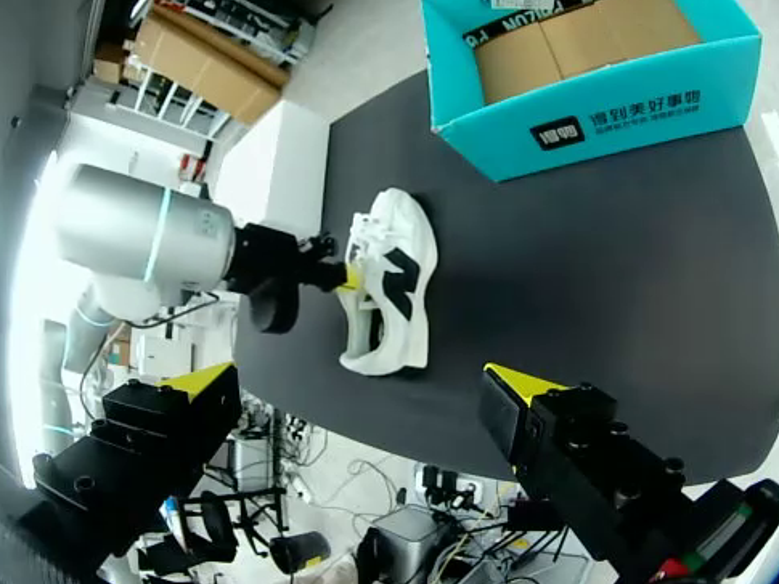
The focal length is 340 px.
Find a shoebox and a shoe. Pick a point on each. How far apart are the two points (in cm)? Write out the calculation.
Shoebox: pixel (622, 52), depth ≈ 31.3 cm
Shoe: pixel (394, 249), depth ≈ 48.8 cm
Gap across the image ≈ 42.8 cm
Depth gap = 48.8 − 31.3 = 17.5 cm
Total distance = √(gap across the image² + depth gap²) = √(42.8² + 17.5²) = 46.2 cm
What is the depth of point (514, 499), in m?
0.800
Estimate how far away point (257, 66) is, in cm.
310.0
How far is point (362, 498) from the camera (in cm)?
137.2
